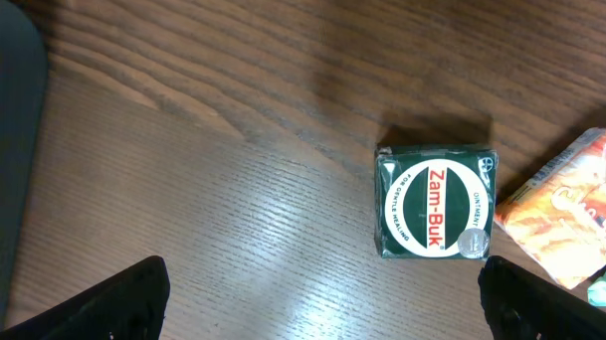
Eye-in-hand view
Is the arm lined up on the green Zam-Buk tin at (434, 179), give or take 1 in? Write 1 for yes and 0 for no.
0
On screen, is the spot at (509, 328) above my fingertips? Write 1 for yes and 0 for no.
0.
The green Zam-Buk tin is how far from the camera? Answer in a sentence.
The camera is 6.8 in from the green Zam-Buk tin.
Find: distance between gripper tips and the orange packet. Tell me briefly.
Looks like 5.8 in.
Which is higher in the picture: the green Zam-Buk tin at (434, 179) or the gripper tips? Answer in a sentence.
The green Zam-Buk tin at (434, 179) is higher in the picture.
